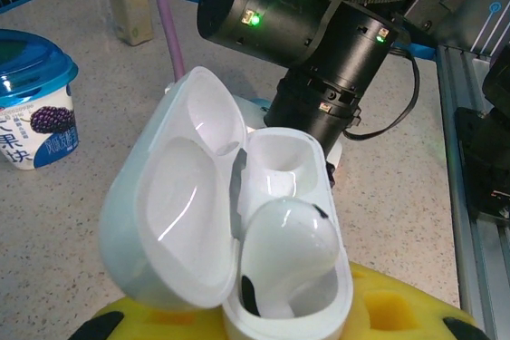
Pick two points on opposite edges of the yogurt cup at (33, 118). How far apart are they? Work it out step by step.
Actual size ≈ 12.9 cm
Edges: (33, 34), (33, 169)
Size in the image = 169 − 34 = 135 px
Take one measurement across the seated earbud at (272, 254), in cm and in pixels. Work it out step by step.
Actual size ≈ 1.5 cm
Edges: (243, 244), (324, 274)
Size in the image = √((324 − 243)² + (274 − 244)²) = 86 px
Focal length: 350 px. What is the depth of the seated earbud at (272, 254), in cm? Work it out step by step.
Depth = focal length × actual size / size in the image = 350 × 1.5 / 86 = 6.1 cm
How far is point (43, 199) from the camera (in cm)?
32.8
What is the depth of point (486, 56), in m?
0.661
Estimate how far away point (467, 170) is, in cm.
41.8
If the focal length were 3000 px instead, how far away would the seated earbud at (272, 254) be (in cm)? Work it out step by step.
Depth = focal length × actual size / size in the image = 3000 × 1.5 / 86 = 52.3 cm
